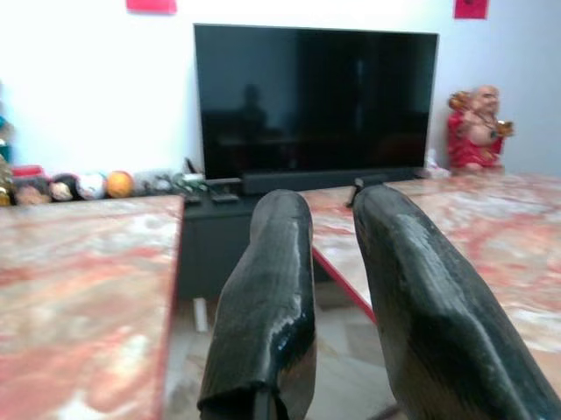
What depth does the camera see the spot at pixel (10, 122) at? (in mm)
1405 mm
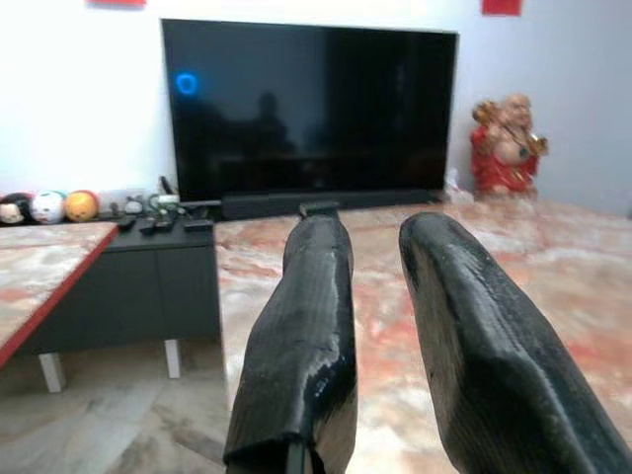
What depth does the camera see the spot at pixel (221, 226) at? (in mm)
854 mm
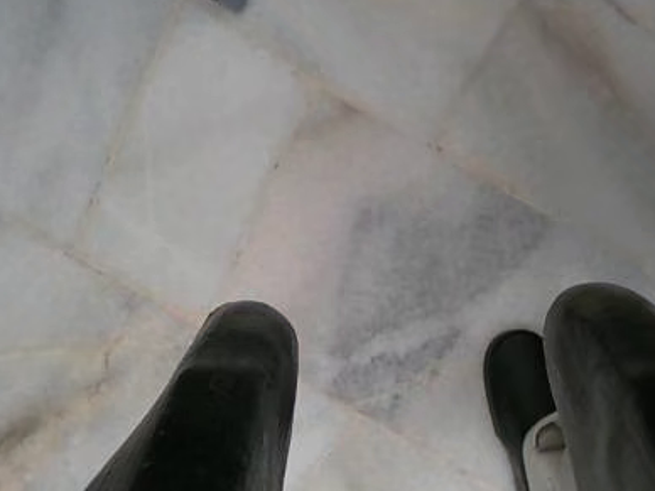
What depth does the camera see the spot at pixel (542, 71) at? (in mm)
641 mm
